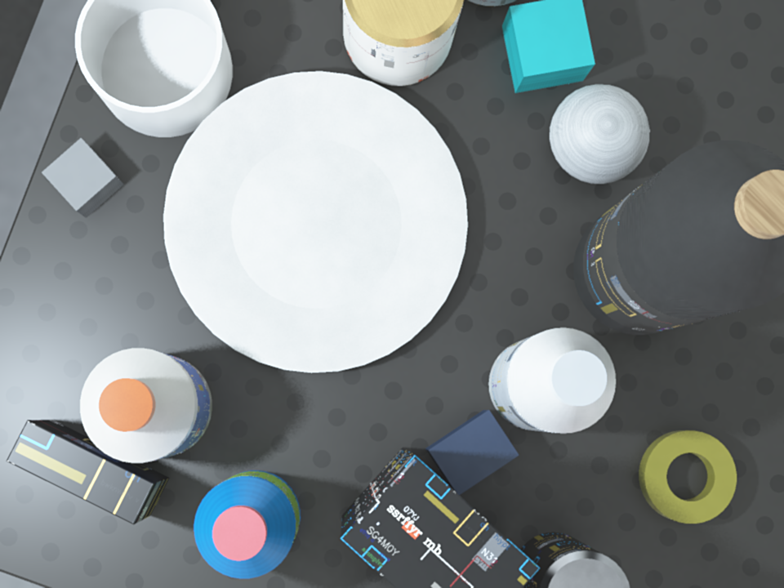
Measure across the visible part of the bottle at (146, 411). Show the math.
Real span ≈ 6.6 cm
Endpoints: (134, 348), (156, 459)
Span in pixels = √((156 - 134)² + (459 - 348)²) = 113 px
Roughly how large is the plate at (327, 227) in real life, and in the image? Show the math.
Real span ≈ 19.9 cm
Endpoints: (181, 154), (450, 289)
Span in pixels = √((450 - 181)² + (289 - 154)²) = 301 px
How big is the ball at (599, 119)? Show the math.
Real span ≈ 6.3 cm
Endpoints: (599, 85), (599, 183)
Span in pixels = 183 - 85 = 98 px
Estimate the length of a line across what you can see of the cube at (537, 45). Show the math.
Real span ≈ 5.6 cm
Endpoints: (507, 51), (588, 35)
Span in pixels = √((588 - 507)² + (51 - 35)²) = 83 px
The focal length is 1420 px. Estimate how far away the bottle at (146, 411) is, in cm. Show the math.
Distance = focal length × real span / span in pixels = 1420 × 6.6 / 113 = 82.9 cm
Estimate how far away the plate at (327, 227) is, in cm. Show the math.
Distance = focal length × real span / span in pixels = 1420 × 19.9 / 301 = 93.9 cm
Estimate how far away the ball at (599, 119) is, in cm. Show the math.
Distance = focal length × real span / span in pixels = 1420 × 6.3 / 98 = 91.3 cm
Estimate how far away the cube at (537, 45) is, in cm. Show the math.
Distance = focal length × real span / span in pixels = 1420 × 5.6 / 83 = 95.8 cm
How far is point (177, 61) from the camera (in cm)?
95.6
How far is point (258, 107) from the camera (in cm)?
94.4
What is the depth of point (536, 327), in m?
0.953
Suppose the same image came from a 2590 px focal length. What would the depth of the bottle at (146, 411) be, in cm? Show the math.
Distance = focal length × real span / span in pixels = 2590 × 6.6 / 113 = 151.3 cm
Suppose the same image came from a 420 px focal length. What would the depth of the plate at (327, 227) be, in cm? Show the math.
Distance = focal length × real span / span in pixels = 420 × 19.9 / 301 = 27.8 cm
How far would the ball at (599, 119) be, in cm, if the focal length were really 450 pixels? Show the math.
Distance = focal length × real span / span in pixels = 450 × 6.3 / 98 = 28.9 cm
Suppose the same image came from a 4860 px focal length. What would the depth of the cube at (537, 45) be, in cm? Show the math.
Distance = focal length × real span / span in pixels = 4860 × 5.6 / 83 = 327.9 cm
